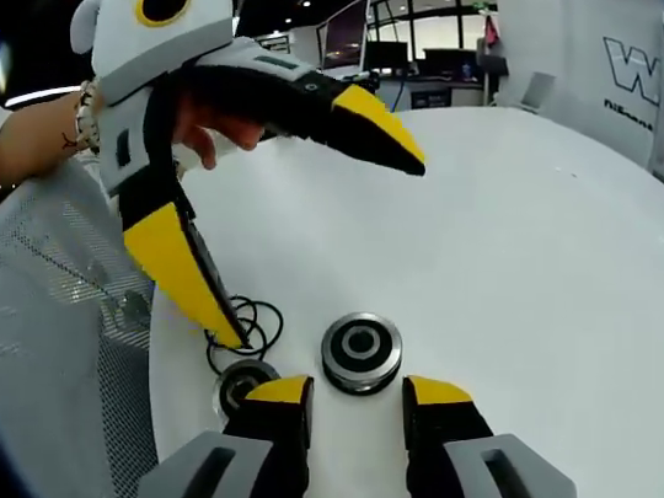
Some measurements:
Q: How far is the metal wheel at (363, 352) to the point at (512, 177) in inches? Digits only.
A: 12.1
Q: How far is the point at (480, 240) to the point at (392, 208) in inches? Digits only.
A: 3.5
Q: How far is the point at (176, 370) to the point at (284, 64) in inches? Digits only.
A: 7.7
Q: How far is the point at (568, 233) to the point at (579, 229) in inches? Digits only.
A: 1.0
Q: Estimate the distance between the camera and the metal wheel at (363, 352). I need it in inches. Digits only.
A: 4.8
